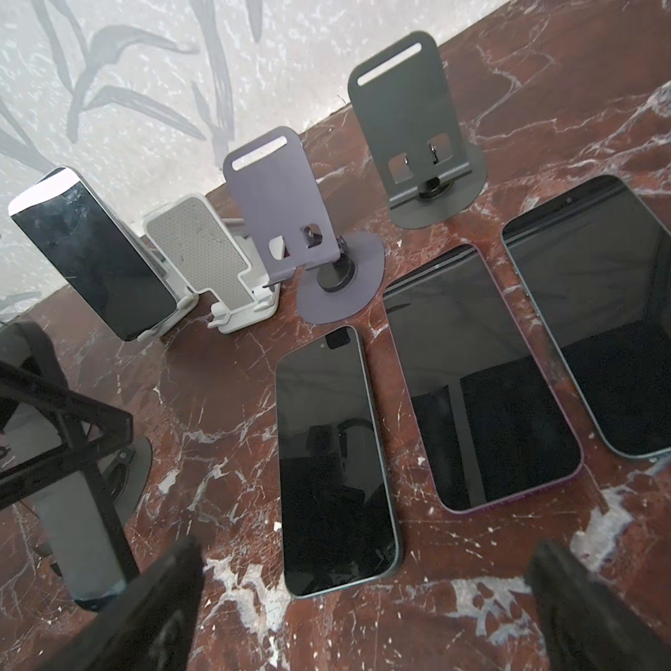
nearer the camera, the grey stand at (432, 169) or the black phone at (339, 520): the black phone
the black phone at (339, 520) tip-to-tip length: 14.4 cm
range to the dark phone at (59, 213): 33.7 cm
